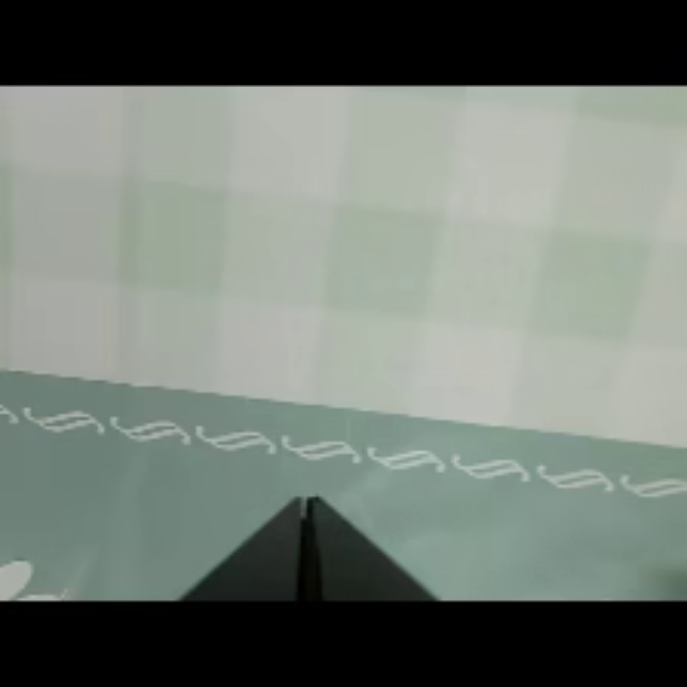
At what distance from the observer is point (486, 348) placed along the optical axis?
11.92 inches

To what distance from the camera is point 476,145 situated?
27.5cm

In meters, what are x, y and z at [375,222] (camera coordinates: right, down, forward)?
(0.031, -0.065, 0.286)

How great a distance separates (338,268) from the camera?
292mm

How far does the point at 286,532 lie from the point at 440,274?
162mm

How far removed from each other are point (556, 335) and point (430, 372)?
0.055 metres

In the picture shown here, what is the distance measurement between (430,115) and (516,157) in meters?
0.038

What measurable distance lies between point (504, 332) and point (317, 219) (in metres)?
0.094

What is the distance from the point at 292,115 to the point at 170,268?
0.078m

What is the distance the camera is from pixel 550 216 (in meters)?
0.285

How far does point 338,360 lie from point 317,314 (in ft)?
0.073

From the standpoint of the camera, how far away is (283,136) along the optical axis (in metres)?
0.274

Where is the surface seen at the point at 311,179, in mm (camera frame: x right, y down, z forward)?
(5, -81, 280)

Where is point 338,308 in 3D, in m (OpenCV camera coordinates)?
(0.017, -0.031, 0.298)

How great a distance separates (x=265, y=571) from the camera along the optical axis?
14.2 cm

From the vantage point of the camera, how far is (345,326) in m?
0.300

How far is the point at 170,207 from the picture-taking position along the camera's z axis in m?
0.284

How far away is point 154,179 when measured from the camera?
281mm
